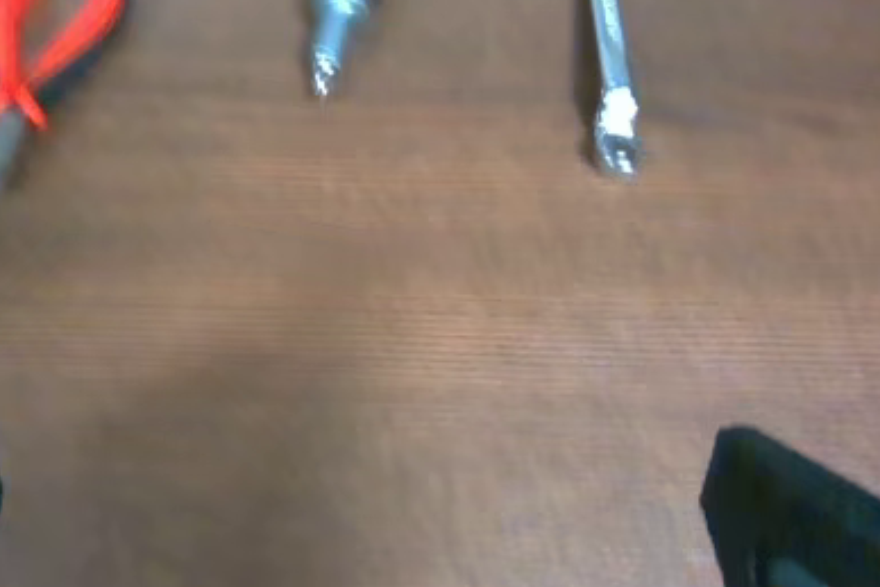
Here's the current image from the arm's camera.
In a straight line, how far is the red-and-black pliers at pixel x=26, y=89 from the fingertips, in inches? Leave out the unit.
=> 8.0
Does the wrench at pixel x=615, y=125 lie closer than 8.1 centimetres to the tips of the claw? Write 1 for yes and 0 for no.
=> 0
